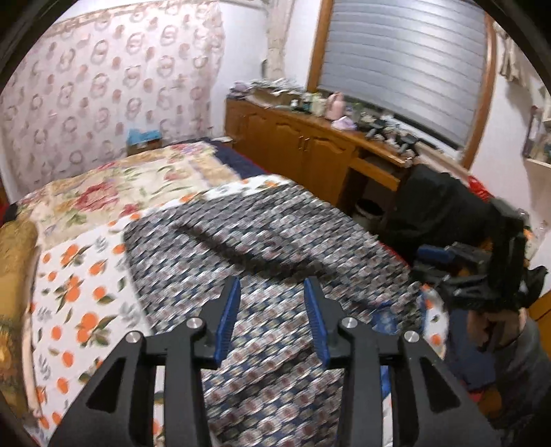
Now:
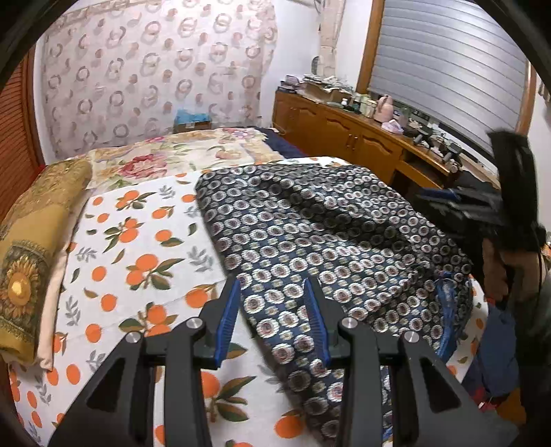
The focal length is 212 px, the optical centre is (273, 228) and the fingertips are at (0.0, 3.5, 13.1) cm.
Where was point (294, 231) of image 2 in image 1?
[207, 282]
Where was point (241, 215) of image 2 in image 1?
[157, 270]
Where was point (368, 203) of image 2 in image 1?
[298, 228]
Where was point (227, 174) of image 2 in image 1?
[145, 224]
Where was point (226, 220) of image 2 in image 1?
[144, 277]
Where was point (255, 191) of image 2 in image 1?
[173, 238]
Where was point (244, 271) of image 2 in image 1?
[162, 328]
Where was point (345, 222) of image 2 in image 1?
[261, 264]
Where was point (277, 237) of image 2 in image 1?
[190, 290]
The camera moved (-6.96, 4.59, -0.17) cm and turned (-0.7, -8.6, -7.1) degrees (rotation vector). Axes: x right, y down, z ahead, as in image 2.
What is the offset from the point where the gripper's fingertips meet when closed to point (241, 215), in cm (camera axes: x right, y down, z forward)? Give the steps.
Match in image 1: (157, 270)
Lens distortion: too large to triangulate
Estimated depth ≈ 24.5 cm
Right of the camera = (x - centre x) * depth / focal length = (241 - 273) * 24.5 / 212 = -3.7 cm
Down from the camera = (y - centre y) * depth / focal length = (215 - 228) * 24.5 / 212 = -1.5 cm
From the fingertips = (right, down, depth) - fingertips = (-3.7, -1.5, 24.5) - (0.0, 3.5, 13.1) = (-3.7, -5.0, 11.4) cm
Between the fingers? no
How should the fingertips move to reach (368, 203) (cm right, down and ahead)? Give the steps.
Match in image 1: (298, 228)
Lens distortion: too large to triangulate
Estimated depth ≈ 30.5 cm
Right of the camera ≈ 14.9 cm
Down from the camera ≈ -3.9 cm
From the fingertips = (right, down, depth) - fingertips = (14.9, -3.9, 30.5) - (0.0, 3.5, 13.1) = (14.9, -7.4, 17.4) cm
Between the fingers? no
